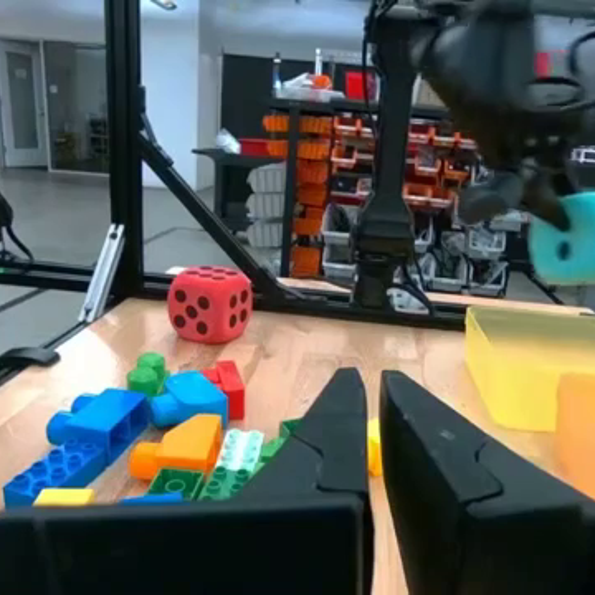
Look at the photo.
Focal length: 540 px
Input: Cropping steadily from the right border, which object starts losing pixels first: the die at column 210, row 291 or the yellow brick at column 372, row 423? Answer in JSON.
Output: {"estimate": "the yellow brick"}
Input: Suppose a caption reads 'the yellow brick at column 372, row 423 appears on the right side of the die at column 210, row 291'. Is the caption in error? Answer in JSON.
Output: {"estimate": "no"}
Input: Sorting items by how far they are from the camera, closest first, does the yellow brick at column 372, row 423 come after the die at column 210, row 291? Answer in JSON.
Output: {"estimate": "no"}
